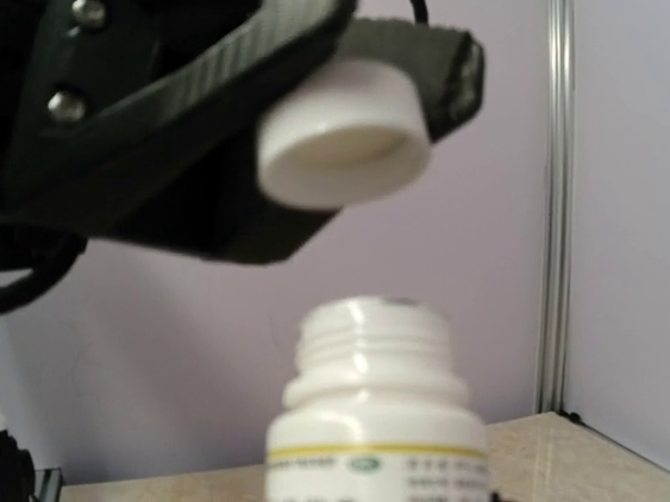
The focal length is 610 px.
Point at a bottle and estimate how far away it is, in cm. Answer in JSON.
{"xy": [376, 427], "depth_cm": 7.6}
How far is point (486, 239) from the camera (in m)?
0.899
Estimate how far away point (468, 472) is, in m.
0.077
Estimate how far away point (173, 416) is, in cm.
74.0
